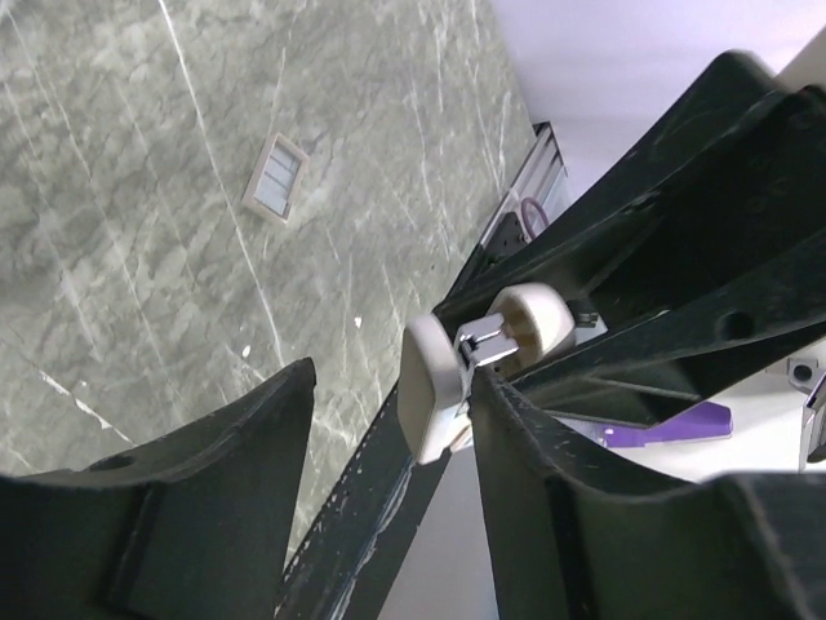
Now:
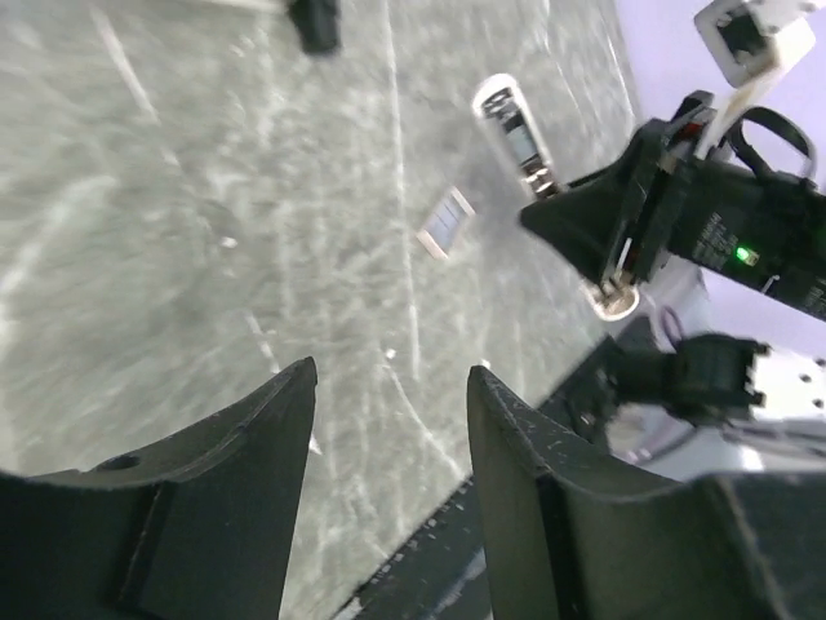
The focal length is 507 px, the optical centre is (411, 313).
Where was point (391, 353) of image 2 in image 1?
[246, 350]
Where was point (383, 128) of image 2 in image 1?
[163, 72]
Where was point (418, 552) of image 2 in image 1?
[326, 531]
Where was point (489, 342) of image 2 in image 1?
[357, 298]
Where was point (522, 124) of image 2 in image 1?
moved
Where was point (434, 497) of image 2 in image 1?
[330, 474]
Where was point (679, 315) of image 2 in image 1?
[541, 204]
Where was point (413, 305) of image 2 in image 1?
[259, 287]
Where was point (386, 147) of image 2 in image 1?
[174, 99]
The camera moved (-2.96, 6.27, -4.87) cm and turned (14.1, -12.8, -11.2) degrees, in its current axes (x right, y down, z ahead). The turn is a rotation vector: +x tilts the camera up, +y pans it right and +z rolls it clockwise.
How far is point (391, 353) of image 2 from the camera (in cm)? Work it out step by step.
In image 1: (246, 350)
Lens distortion: small
Without the rotation = (246, 350) rotated by (-14.1, 12.8, 11.2) degrees = (344, 453)
Shift in y = 453 - 353 = 100 px
Pixels from centre = 453 - 313 = 140 px
Depth = (focal length * move down - pixels from centre * move ahead) / shift = (507 * 6.27 - 140 * (-4.87)) / 100 = (3178.89 - (-681.8)) / 100 = 3860.69 / 100 = 38.6 cm
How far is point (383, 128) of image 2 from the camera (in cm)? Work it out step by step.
In image 1: (163, 72)
Lens distortion: small
Without the rotation = (163, 72) rotated by (-14.1, 12.8, 11.2) degrees = (337, 196)
Shift in y = 196 - 128 = 68 px
Pixels from centre = 196 - 313 = -117 px
Depth = (focal length * move down - pixels from centre * move ahead) / shift = (507 * 6.27 - (-117) * (-4.87)) / 68 = (3178.89 - 569.79) / 68 = 2609.1 / 68 = 38.4 cm
